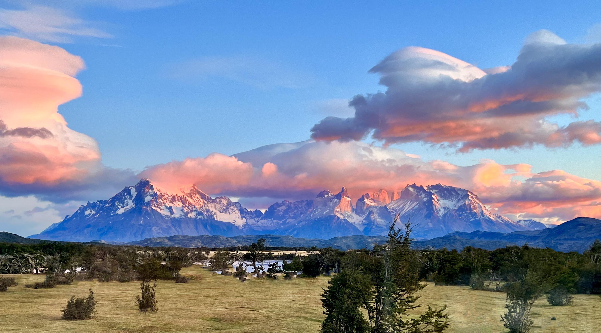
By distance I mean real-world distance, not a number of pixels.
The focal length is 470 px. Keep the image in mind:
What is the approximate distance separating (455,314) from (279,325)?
23.0 metres

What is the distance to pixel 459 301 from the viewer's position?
225 ft

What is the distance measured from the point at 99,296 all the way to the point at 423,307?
1659 inches

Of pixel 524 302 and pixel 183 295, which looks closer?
pixel 524 302

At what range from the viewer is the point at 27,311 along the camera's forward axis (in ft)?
151

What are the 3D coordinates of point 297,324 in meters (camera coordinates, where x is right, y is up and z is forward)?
(-0.26, -14.88, 43.78)

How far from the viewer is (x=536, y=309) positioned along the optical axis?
59781mm

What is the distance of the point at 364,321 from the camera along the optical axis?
3119cm

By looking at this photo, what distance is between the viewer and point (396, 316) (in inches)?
1152

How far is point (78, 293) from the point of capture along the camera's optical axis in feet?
211

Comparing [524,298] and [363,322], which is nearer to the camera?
[363,322]

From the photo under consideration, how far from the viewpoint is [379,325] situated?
29266 mm

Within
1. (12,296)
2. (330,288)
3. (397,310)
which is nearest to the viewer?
(397,310)

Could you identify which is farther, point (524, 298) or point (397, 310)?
point (524, 298)

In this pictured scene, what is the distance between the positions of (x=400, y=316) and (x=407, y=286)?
312cm

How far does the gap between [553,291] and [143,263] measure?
2194 inches

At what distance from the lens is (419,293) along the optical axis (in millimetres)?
76938

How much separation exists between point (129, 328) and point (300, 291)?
43.9 metres

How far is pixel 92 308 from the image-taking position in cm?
4309

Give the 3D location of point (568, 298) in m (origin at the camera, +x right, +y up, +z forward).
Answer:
(37.23, -18.32, 64.56)

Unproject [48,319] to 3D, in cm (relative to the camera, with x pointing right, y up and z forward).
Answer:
(-2224, -1355, 4116)

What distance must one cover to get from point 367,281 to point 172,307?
30.3 m

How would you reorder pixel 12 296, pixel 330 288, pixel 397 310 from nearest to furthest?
pixel 397 310
pixel 330 288
pixel 12 296
